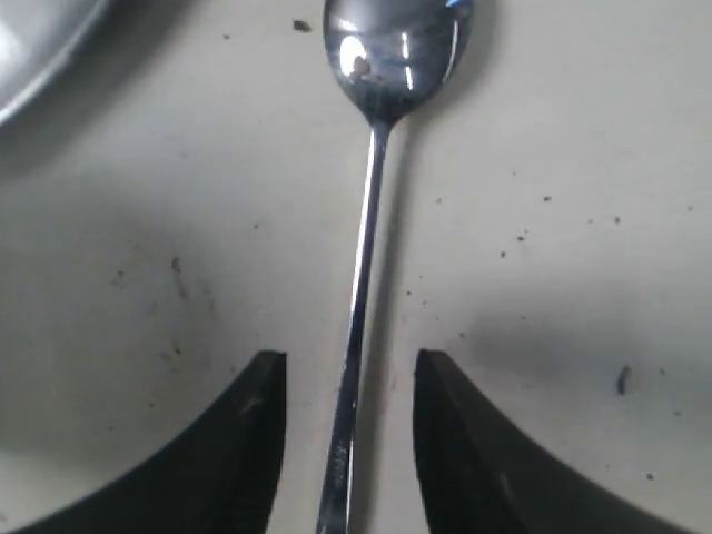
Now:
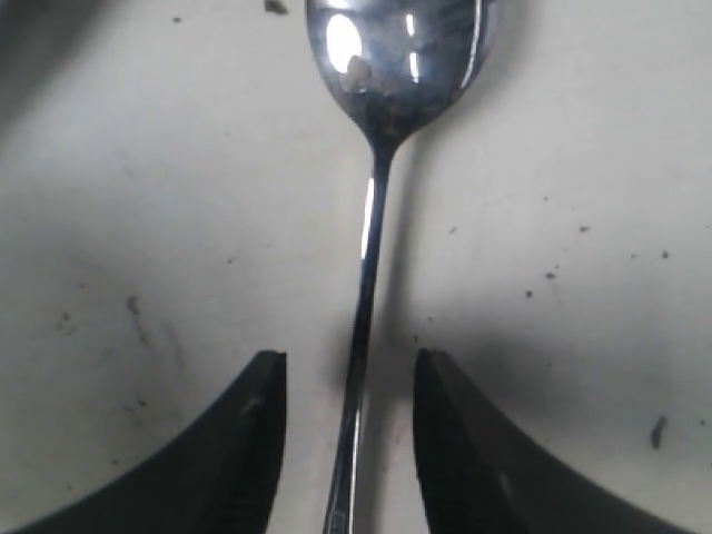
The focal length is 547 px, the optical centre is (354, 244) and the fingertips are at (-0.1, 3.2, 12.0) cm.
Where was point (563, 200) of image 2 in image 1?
[528, 175]
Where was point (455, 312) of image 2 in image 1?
[442, 271]
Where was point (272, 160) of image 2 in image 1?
[292, 144]
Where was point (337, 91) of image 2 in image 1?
[345, 84]
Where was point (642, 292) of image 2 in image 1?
[599, 253]
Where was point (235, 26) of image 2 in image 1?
[270, 41]
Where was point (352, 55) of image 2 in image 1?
[356, 55]
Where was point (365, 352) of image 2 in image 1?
[364, 309]
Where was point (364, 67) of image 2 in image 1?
[365, 65]
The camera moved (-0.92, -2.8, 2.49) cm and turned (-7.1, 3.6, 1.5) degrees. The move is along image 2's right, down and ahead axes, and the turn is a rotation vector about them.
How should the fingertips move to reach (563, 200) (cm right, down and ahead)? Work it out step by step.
Match in image 1: (528, 175)
Lens distortion: small
Corrected for the turn = (528, 175) rotated by (7.1, -3.6, -1.5) degrees = (492, 102)
Disparity in y = 102 - 200 = -98 px
Pixels from centre = 102 - 244 = -142 px
Depth = (focal length × move down - pixels from centre × move ahead) / disparity = (547 × (-2.8) - (-142) × 2.49) / (-98) = (-1531.6 - (-353.58)) / (-98) = -1178.02 / (-98) = 12.0 cm
Right of the camera = (x - centre x) × depth / focal length = (563 - 354) × 12.0 / 547 = 4.6 cm
Down from the camera = (y - centre y) × depth / focal length = (200 - 244) × 12.0 / 547 = -1.0 cm
Offset = (right, down, depth) - fingertips = (4.6, -1.0, 12.0) - (-0.1, 3.2, 12.0) = (4.7, -4.2, 0.0) cm
Would the fingertips close on that exact spot? no
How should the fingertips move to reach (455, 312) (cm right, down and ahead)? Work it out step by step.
Match in image 1: (442, 271)
Lens distortion: small
Corrected for the turn = (442, 271) rotated by (7.1, -3.6, -1.5) degrees = (407, 201)
Disparity in y = 201 - 312 = -111 px
Pixels from centre = 201 - 244 = -43 px
Depth = (focal length × move down - pixels from centre × move ahead) / disparity = (547 × (-2.8) - (-43) × 2.49) / (-111) = (-1531.6 - (-107.07)) / (-111) = -1424.53 / (-111) = 12.8 cm
Right of the camera = (x - centre x) × depth / focal length = (455 - 354) × 12.8 / 547 = 2.4 cm
Down from the camera = (y - centre y) × depth / focal length = (312 - 244) × 12.8 / 547 = 1.6 cm
Offset = (right, down, depth) - fingertips = (2.4, 1.6, 12.8) - (-0.1, 3.2, 12.0) = (2.5, -1.6, 0.8) cm
Would the fingertips close on that exact spot? maybe
